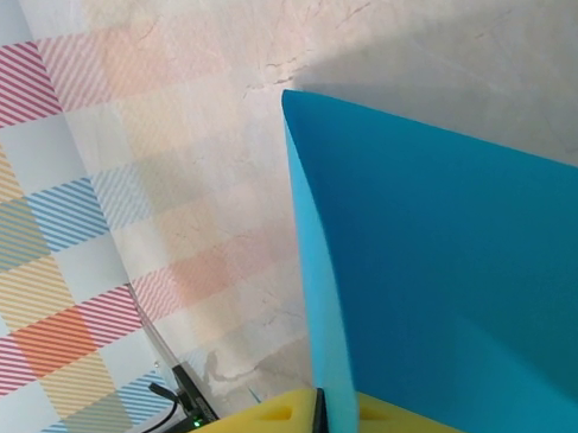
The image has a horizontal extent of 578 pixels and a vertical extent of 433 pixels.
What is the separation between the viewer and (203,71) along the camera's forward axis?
0.556 ft

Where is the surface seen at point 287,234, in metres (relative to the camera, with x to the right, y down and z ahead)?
(0.000, 0.006, 0.160)

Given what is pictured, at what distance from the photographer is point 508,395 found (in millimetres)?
86

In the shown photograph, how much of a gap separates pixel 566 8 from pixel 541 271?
3.9 cm

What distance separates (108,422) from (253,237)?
71.1 cm

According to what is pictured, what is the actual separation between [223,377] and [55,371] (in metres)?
0.458

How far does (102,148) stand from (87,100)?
0.045m

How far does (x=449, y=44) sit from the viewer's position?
0.078 metres

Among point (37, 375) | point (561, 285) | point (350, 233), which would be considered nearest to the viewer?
point (561, 285)

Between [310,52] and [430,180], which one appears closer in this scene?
[430,180]

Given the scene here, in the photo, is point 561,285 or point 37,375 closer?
point 561,285

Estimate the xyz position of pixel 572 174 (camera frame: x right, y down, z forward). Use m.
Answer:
(0.042, -0.006, 0.066)

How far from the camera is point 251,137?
156 millimetres

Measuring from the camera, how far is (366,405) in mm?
79

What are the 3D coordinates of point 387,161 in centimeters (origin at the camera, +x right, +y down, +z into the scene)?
(1.9, -1.1, 9.1)

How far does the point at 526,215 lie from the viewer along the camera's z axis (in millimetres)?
72

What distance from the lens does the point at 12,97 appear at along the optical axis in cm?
57.8

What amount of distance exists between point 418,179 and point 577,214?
2.8cm

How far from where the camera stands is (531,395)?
0.270 ft

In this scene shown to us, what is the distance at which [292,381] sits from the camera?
21.6 centimetres

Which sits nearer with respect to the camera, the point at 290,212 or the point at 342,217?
the point at 342,217

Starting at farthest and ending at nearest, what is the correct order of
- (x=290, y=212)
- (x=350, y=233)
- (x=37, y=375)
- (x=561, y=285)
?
(x=37, y=375) → (x=290, y=212) → (x=350, y=233) → (x=561, y=285)

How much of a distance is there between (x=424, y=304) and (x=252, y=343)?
0.170 metres
